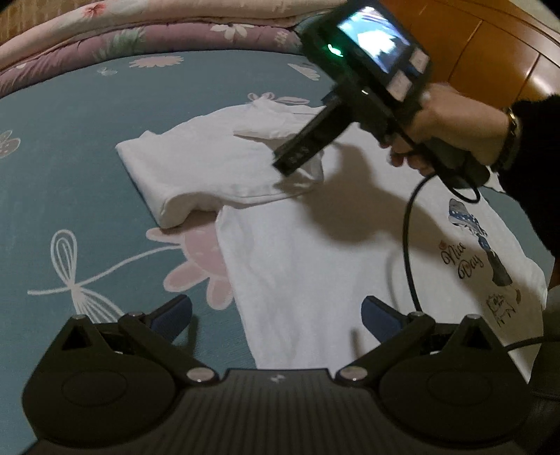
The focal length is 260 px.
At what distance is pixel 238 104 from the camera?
1.160ft

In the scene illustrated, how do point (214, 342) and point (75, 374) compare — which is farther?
point (214, 342)

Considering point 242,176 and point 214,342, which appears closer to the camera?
point 214,342

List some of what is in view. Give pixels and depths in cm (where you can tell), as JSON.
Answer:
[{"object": "white T-shirt", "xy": [315, 252], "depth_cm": 20.0}, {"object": "black cable", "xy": [406, 244]}, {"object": "teal floral bed sheet", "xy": [70, 140], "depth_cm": 23.9}]

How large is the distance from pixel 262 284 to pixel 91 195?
17.5cm

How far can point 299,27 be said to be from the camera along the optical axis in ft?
2.227

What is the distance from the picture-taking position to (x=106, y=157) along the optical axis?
228 mm

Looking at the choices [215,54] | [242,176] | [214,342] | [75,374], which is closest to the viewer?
[75,374]

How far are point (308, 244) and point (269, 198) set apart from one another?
0.184ft

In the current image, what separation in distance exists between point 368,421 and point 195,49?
2.784 ft

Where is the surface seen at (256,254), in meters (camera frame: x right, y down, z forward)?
(-0.015, 0.014, 0.188)

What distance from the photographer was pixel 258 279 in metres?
0.175

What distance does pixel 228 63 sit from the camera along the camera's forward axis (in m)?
0.513

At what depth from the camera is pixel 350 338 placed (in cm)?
15.9

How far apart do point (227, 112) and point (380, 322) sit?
317mm

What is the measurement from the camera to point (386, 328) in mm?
105

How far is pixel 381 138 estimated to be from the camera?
0.150 meters

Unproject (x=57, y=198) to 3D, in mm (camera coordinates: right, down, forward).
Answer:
(-211, -36, 181)
